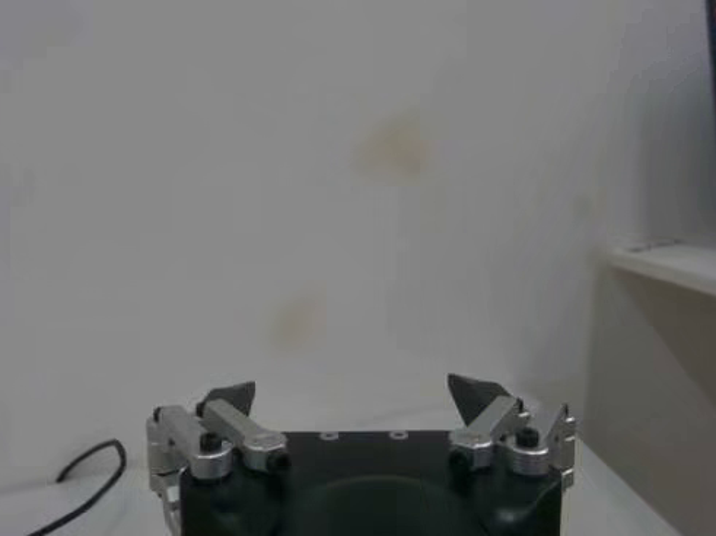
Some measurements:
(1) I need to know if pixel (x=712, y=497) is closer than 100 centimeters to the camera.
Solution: Yes
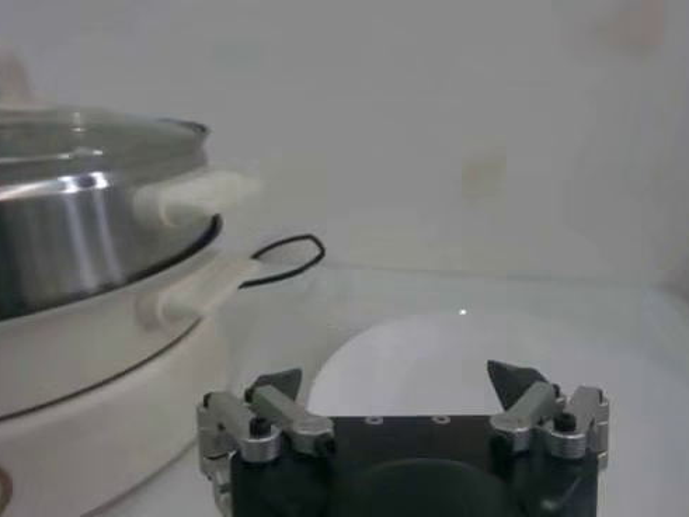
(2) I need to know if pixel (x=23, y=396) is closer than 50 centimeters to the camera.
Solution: Yes
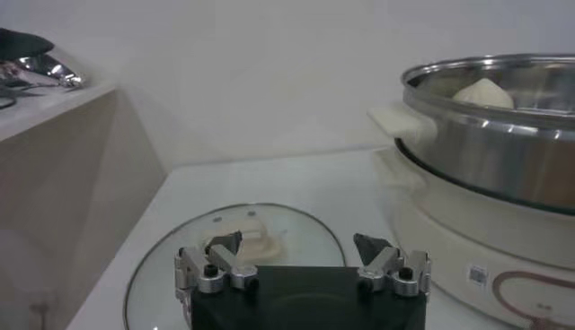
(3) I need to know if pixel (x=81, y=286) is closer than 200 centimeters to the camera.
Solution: Yes
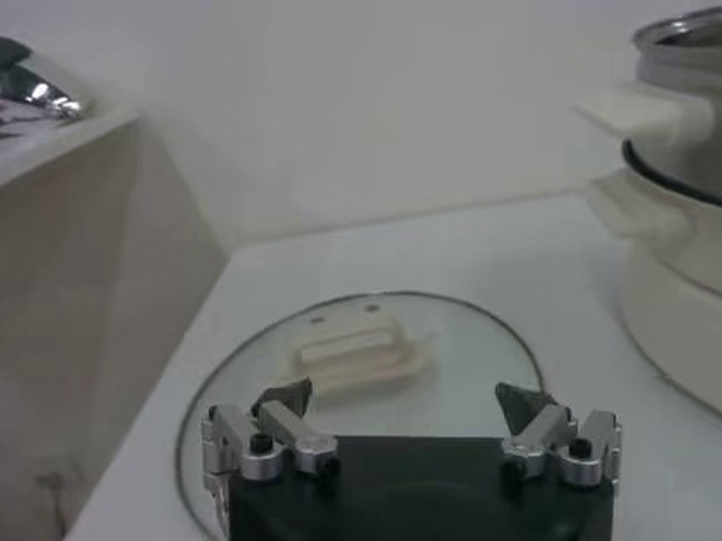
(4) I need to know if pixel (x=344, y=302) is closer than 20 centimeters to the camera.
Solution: No
